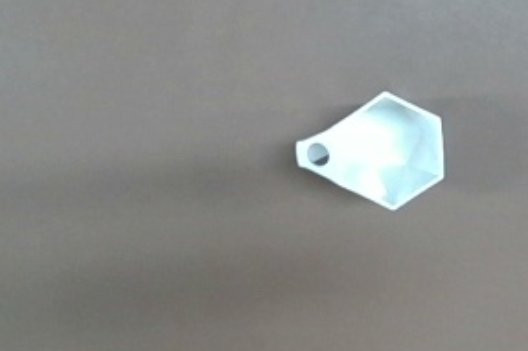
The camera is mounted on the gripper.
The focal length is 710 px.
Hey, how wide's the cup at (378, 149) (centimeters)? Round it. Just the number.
10
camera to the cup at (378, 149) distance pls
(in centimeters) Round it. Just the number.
60
